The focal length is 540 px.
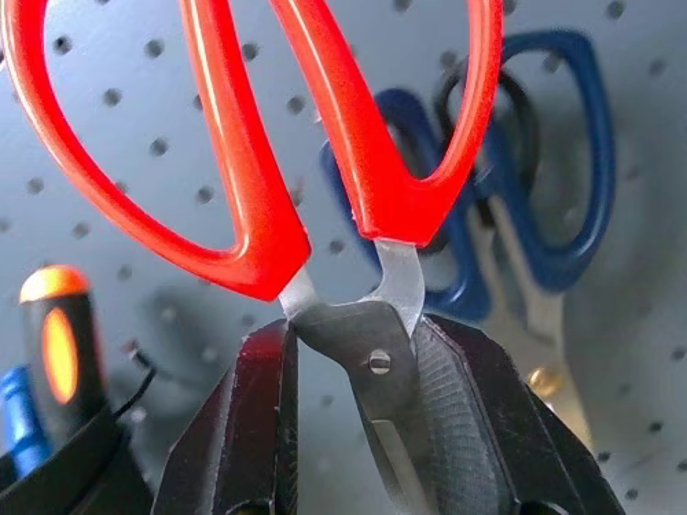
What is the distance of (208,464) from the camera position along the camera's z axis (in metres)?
0.065

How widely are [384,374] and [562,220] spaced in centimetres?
13.0

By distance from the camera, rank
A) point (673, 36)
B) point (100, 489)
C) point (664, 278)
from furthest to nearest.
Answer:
1. point (664, 278)
2. point (673, 36)
3. point (100, 489)

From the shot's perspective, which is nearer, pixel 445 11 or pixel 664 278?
pixel 445 11

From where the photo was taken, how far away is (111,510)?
0.524 ft

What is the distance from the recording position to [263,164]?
0.315 ft

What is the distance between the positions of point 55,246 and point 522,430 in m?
0.211

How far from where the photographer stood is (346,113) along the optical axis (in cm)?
9.5

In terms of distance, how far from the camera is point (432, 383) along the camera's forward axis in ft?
0.313

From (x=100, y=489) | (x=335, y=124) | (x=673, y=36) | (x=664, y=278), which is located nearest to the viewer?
(x=335, y=124)

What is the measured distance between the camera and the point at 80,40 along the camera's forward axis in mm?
196

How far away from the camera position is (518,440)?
0.221ft

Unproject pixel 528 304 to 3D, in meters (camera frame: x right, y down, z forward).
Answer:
(0.060, 0.015, 0.179)

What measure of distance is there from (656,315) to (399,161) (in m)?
0.168

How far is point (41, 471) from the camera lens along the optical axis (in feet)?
0.482

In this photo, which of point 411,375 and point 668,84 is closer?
point 411,375

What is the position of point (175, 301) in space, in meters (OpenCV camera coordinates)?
(-0.072, 0.019, 0.223)

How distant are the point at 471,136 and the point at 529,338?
0.342ft

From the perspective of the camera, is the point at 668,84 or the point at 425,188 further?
the point at 668,84

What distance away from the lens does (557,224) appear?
0.207 m

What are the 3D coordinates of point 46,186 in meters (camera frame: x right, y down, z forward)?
(-0.122, -0.029, 0.212)

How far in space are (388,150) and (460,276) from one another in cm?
8.7

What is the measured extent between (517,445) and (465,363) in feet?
0.052
